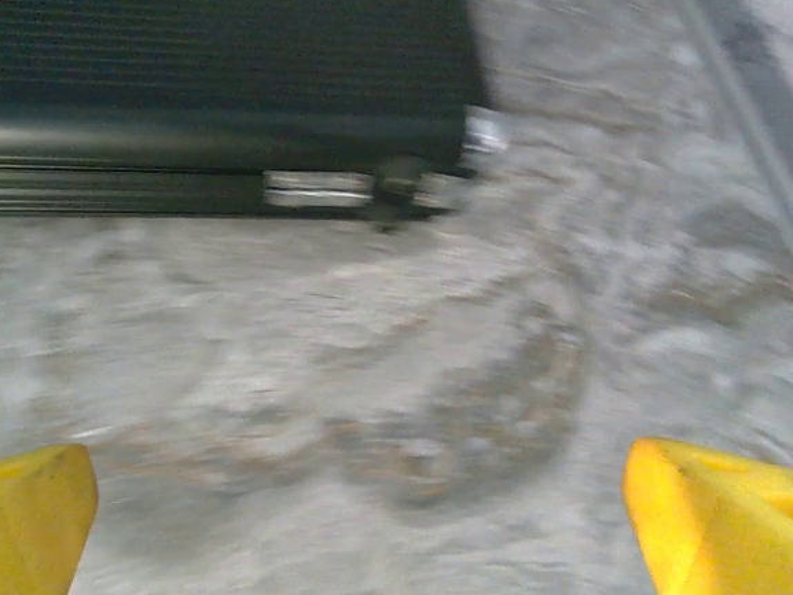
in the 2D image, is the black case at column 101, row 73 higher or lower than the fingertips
The black case at column 101, row 73 is higher in the 2D image.

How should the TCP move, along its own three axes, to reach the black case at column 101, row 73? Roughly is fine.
Move the gripper 3 in to the left, 2 in up and 4 in forward.

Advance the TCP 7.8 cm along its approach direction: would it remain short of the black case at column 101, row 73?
Yes.

